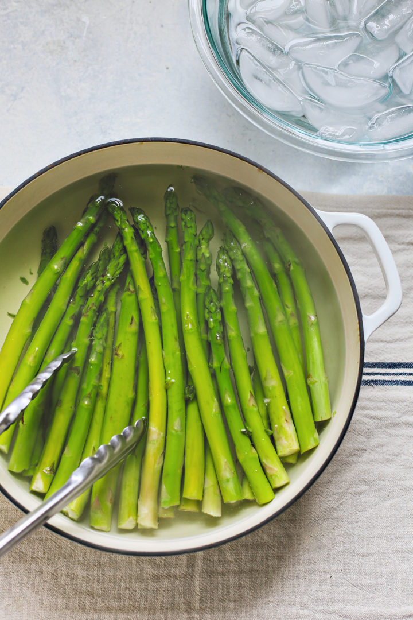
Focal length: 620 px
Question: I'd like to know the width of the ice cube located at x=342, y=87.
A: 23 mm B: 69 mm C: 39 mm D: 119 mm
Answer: A

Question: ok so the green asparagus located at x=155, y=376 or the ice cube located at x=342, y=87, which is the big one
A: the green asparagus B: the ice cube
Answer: A

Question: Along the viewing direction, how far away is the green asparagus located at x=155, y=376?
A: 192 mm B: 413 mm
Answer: B

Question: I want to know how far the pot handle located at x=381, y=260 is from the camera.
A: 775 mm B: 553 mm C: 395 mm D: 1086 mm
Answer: C

